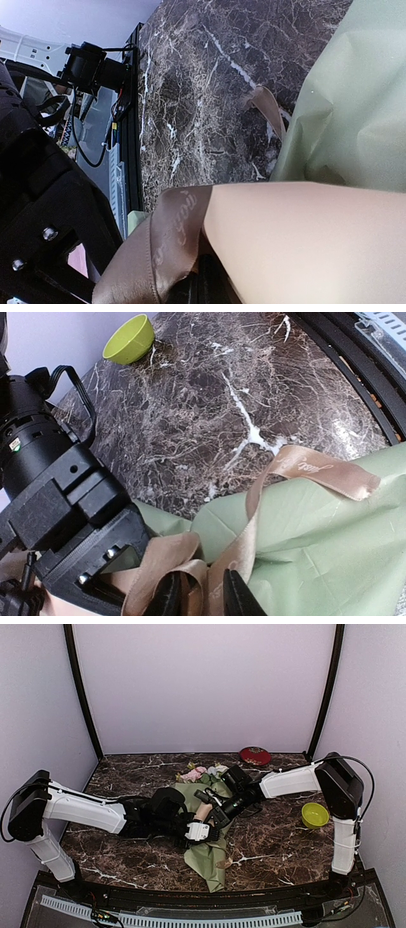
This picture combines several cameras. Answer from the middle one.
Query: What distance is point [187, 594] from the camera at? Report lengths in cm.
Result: 7.6
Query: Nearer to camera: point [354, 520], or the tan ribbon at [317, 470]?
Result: point [354, 520]
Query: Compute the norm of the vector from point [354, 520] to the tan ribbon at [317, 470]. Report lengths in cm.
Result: 4.0
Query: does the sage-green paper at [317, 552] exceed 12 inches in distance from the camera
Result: no
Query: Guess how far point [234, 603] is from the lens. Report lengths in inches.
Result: 2.5
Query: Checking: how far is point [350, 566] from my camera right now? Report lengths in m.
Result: 0.098
